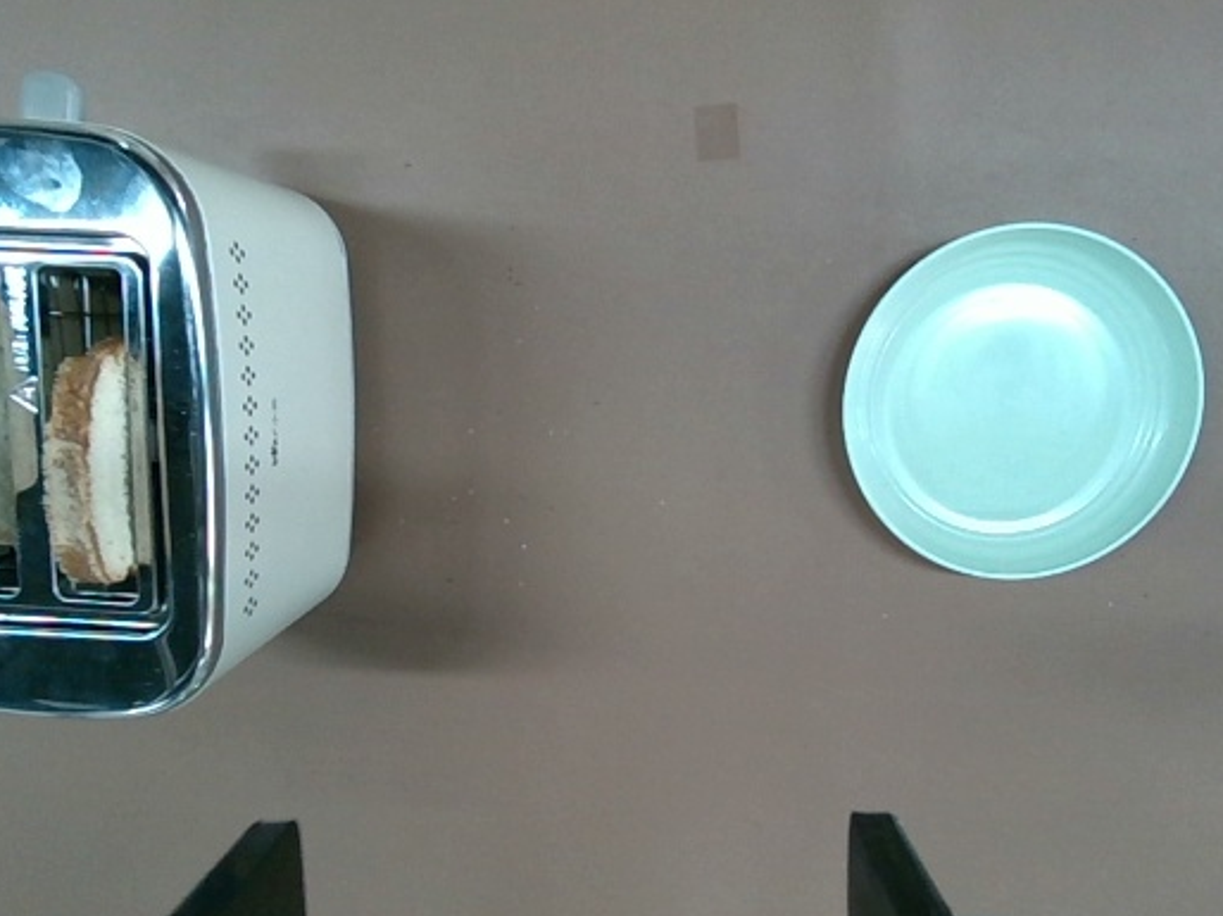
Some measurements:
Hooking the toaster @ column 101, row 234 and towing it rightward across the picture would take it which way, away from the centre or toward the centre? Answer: toward the centre
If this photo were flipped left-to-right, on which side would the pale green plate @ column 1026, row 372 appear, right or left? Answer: left
